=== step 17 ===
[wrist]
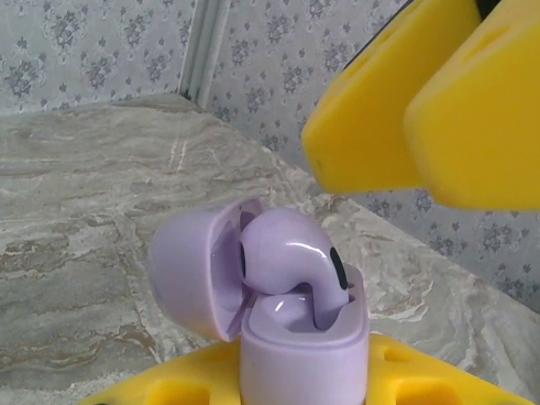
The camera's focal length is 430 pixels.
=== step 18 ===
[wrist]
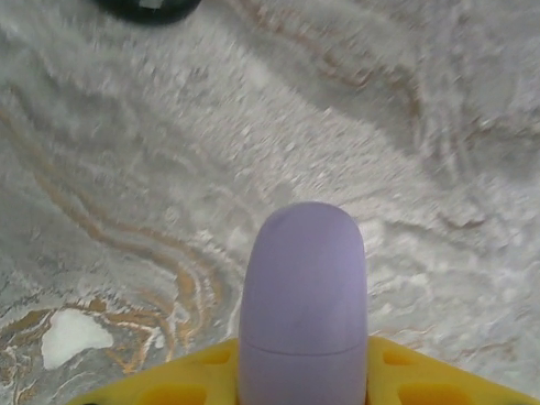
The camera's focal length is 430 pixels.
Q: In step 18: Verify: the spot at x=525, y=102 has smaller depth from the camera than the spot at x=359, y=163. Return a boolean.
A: False
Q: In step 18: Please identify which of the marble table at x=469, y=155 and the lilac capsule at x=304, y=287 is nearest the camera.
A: The lilac capsule.
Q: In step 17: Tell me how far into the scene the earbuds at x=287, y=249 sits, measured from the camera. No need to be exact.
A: 73 mm.
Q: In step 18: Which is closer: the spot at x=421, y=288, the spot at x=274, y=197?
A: The spot at x=274, y=197.
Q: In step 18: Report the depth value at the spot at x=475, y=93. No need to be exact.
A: 266 mm.
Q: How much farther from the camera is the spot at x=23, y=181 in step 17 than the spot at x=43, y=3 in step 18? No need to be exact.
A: 304 mm.
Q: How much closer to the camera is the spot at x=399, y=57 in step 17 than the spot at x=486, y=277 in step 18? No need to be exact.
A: 153 mm.
